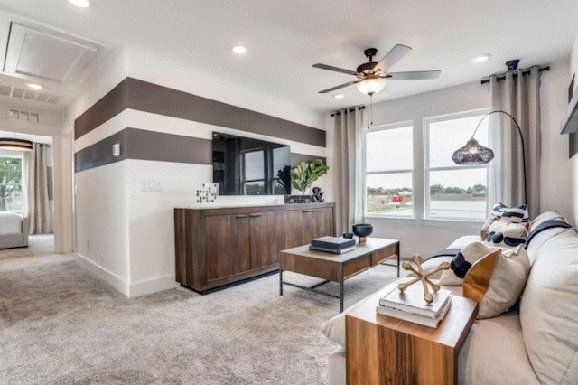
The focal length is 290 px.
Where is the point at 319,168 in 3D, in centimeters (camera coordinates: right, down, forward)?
(52, -41, 502)

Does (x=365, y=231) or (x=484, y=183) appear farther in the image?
(x=484, y=183)

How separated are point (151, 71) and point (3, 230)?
5333mm

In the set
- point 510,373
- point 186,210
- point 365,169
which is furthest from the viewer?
point 365,169

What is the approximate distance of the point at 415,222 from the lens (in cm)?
471

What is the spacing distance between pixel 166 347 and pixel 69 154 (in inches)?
195

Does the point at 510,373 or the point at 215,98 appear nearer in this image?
the point at 510,373

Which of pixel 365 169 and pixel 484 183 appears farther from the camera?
pixel 365 169

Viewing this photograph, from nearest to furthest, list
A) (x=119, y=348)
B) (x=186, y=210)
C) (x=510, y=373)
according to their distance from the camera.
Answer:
(x=510, y=373) < (x=119, y=348) < (x=186, y=210)

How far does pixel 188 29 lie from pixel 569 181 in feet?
14.9

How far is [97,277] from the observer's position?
3.79m

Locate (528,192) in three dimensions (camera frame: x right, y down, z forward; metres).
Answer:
(3.00, 0.01, 3.66)

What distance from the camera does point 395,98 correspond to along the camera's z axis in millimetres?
4840

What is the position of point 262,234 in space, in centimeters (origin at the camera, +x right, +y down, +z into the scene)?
(-34, 54, 374)

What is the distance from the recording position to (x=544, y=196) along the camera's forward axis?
11.9 feet

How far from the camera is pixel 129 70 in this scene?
3.13 m

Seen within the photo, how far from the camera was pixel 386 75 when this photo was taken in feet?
9.77

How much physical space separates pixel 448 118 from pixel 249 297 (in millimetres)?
3930

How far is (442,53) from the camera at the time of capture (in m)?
3.34

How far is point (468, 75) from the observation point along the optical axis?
13.0 ft

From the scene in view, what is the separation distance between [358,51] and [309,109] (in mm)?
2219

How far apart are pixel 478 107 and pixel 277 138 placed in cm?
297

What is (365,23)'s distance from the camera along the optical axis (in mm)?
2711
